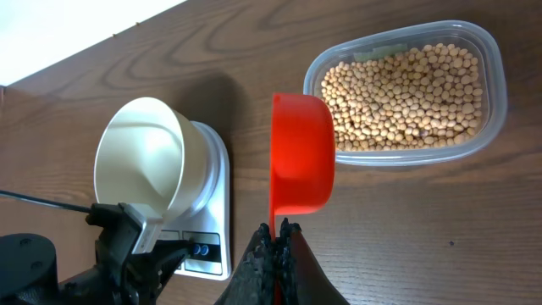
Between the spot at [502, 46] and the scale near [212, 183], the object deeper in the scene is the scale near [212, 183].
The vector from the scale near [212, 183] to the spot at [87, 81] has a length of 18 inches.
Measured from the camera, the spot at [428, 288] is 10 inches away.
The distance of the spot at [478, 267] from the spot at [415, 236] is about 2 inches.
